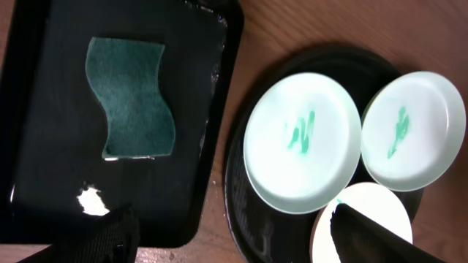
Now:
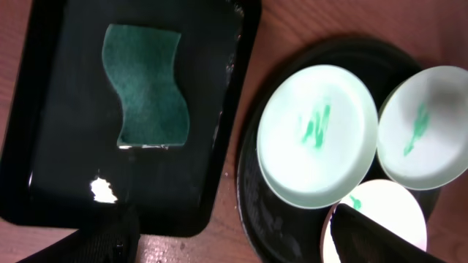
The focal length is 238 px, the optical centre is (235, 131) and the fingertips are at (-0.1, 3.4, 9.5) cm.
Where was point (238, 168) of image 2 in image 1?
[225, 176]
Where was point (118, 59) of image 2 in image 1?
[102, 71]
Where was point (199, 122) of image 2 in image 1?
[186, 131]
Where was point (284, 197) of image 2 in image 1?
[272, 203]
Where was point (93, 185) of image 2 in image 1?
[79, 197]
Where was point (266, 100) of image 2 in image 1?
[251, 108]
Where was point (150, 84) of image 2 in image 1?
[134, 96]
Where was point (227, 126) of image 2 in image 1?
[213, 133]
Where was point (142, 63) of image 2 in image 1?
[126, 75]
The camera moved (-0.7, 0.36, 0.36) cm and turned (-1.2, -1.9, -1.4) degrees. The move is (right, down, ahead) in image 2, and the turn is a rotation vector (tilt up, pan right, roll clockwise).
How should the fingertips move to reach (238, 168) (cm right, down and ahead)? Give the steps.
In image 1: (225, 176)
Lens distortion: small
Without the rotation = (225, 176) rotated by (1.2, 1.9, 1.4) degrees = (232, 171)
Shift in x = 232 − 238 = -6 px, too small to triangulate
Depth by eye ≈ 28.5 cm
Right of the camera = (x − centre x) × depth ÷ focal length = (238 − 235) × 28.5 ÷ 238 = 0.4 cm
Down from the camera = (y − centre y) × depth ÷ focal length = (168 − 131) × 28.5 ÷ 238 = 4.4 cm
From the fingertips = (right, down, depth) − fingertips = (0.4, 4.4, 28.5) − (-0.1, 3.4, 9.5) = (0.5, 1.0, 19.0) cm
Between the fingers? no
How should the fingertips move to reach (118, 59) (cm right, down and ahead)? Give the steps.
In image 1: (102, 71)
Lens distortion: small
Without the rotation = (102, 71) rotated by (1.2, 1.9, 1.4) degrees = (113, 64)
Shift in x = 113 − 118 = -5 px, too small to triangulate
Depth by eye ≈ 22.1 cm
Right of the camera ≈ -11.0 cm
Down from the camera ≈ -6.8 cm
From the fingertips = (right, down, depth) − fingertips = (-11.0, -6.8, 22.1) − (-0.1, 3.4, 9.5) = (-10.9, -10.2, 12.6) cm
Between the fingers? no
